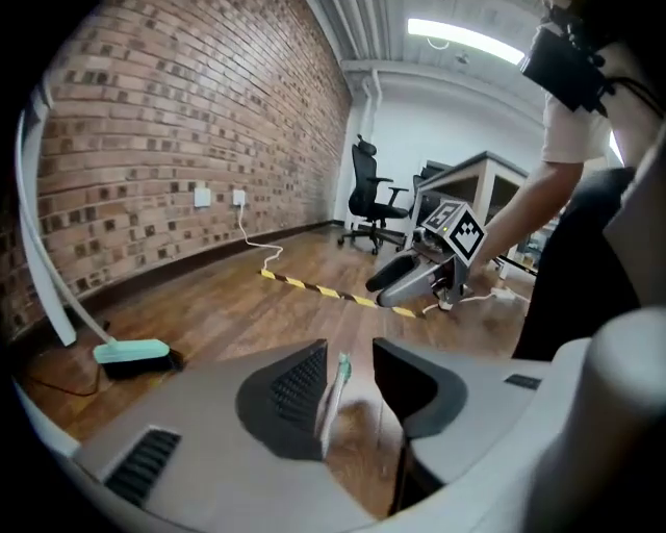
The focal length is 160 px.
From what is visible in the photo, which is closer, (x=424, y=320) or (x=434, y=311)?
(x=424, y=320)

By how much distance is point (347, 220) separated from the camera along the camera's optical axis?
2.432m

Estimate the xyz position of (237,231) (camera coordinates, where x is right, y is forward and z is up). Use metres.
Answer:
(-0.654, 0.898, 0.202)

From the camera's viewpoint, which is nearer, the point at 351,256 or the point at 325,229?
the point at 351,256

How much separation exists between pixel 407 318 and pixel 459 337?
23.2 centimetres

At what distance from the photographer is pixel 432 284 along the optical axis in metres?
0.203

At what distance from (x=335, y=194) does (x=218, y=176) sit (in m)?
2.021

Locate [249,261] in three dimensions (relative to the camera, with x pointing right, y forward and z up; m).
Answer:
(-0.540, 0.864, 0.006)

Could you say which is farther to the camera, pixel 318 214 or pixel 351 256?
pixel 318 214

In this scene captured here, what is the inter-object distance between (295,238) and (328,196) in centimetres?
107.1

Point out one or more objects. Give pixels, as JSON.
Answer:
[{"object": "handle", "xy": [331, 401]}]

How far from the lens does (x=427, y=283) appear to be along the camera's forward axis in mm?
200

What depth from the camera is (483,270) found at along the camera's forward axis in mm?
1371

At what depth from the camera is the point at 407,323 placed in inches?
22.30

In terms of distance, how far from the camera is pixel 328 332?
1.567ft

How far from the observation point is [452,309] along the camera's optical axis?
684 millimetres

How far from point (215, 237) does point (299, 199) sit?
0.952 m

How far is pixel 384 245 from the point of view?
5.779ft
